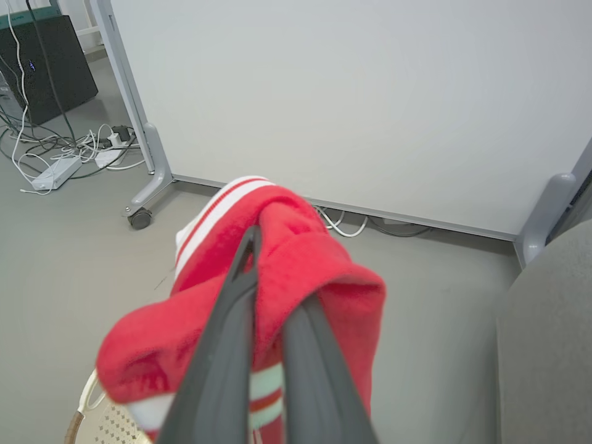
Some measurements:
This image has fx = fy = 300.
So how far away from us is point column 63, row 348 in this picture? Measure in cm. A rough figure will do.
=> About 56 cm.
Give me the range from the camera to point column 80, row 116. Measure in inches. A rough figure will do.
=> 61 in or so.
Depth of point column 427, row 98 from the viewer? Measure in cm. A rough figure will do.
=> It's roughly 56 cm from the lens.
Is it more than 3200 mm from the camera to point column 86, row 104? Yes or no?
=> No.
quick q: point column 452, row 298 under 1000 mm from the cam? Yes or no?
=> Yes.
